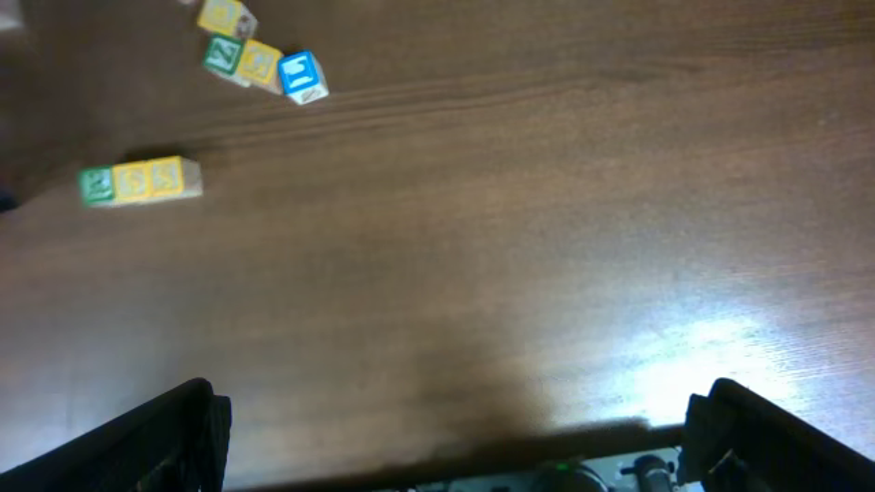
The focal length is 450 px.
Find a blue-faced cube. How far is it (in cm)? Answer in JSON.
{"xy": [302, 77], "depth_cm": 37.8}
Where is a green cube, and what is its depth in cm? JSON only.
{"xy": [223, 56], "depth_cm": 38.1}
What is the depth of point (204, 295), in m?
0.416
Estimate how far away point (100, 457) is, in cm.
6.1
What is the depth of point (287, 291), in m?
0.412
